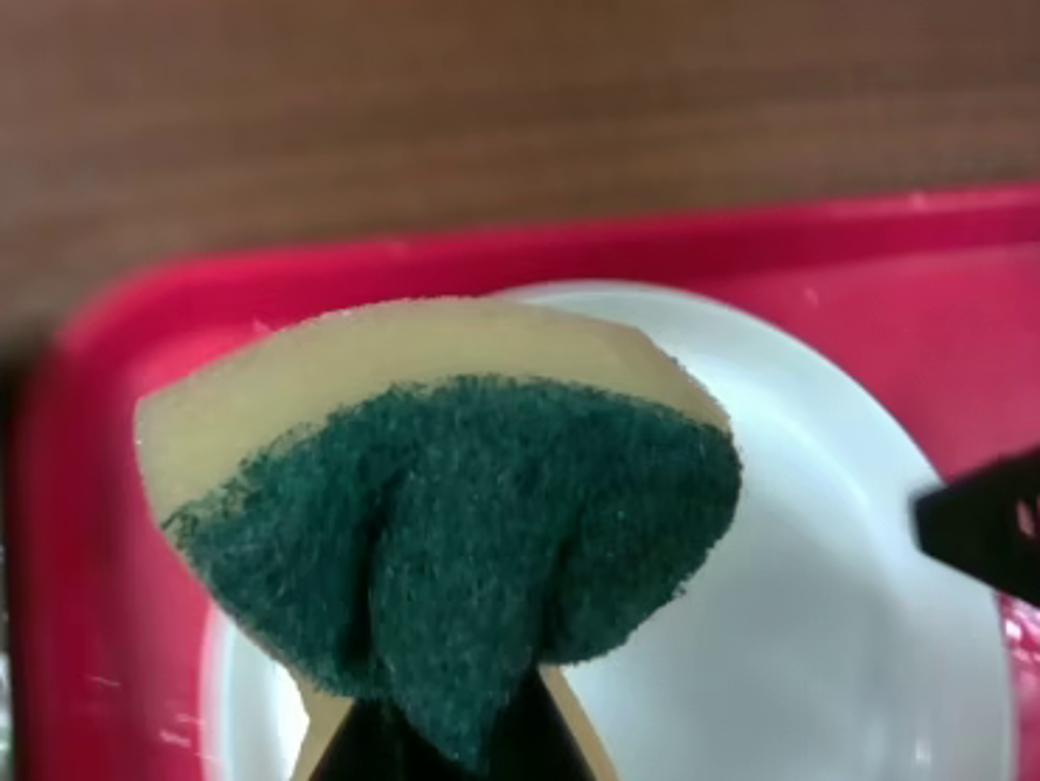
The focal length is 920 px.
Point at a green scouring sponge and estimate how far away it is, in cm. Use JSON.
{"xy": [442, 473], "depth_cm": 7.7}
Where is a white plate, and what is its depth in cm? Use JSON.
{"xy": [799, 706], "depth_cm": 23.4}
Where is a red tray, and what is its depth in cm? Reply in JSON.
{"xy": [1016, 304], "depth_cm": 27.3}
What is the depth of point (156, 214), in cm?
24.5
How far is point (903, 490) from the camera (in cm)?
24.9
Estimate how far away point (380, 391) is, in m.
0.078
